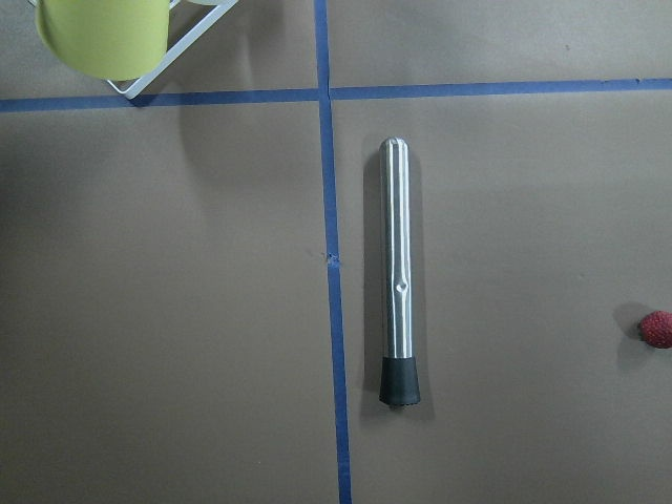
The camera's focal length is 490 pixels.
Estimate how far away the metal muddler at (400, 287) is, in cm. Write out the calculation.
True size ~ 20.4 cm
Edges: (400, 139), (400, 404)
Apparent size = 404 - 139 = 265 px
Depth = focal length * true size / apparent size = 490 * 20.4 / 265 = 37.7 cm
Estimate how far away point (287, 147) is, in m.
0.393
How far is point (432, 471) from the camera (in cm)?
39.7
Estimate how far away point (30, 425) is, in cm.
37.8
